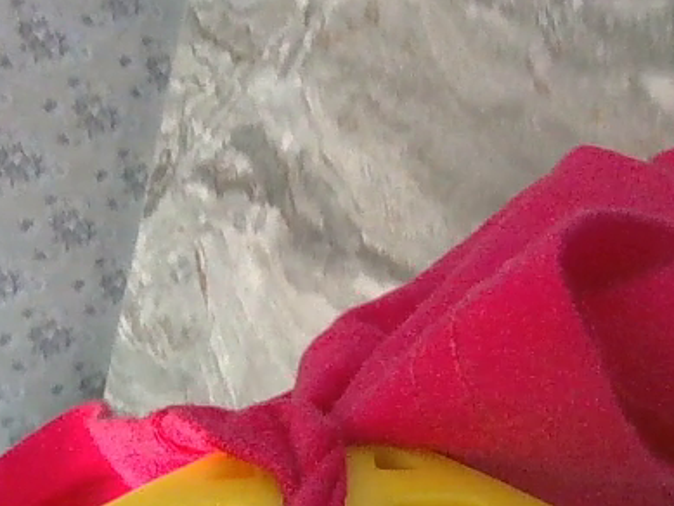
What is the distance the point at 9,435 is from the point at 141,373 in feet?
0.617

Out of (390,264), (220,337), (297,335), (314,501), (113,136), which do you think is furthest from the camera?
(113,136)

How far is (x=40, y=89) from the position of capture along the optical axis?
602mm

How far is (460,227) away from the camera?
37.8 centimetres

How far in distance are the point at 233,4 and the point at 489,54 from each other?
262 millimetres

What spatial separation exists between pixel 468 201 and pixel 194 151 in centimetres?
28.0

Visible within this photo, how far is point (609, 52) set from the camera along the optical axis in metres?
0.322

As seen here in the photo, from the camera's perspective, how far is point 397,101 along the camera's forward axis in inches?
16.32

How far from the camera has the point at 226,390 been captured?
519mm

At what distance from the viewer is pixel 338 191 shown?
1.462ft

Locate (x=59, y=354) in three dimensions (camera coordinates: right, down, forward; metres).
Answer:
(-0.287, 0.104, 0.692)

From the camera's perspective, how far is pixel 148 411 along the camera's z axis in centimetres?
59.6

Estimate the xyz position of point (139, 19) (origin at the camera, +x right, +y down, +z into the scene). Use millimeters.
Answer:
(-195, -230, 647)

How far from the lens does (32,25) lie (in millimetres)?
582

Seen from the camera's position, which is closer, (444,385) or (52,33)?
(444,385)

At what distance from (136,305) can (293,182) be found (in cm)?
23.6

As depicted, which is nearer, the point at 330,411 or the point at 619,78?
the point at 330,411

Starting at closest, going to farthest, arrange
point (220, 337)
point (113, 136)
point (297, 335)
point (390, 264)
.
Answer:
point (390, 264) < point (297, 335) < point (220, 337) < point (113, 136)

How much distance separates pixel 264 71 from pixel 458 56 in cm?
17.9

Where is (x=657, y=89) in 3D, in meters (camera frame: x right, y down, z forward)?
(0.145, -0.074, 0.307)

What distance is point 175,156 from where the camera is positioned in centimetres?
59.1

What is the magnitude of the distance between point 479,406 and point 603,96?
28.3 cm

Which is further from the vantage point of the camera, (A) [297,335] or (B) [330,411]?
(A) [297,335]
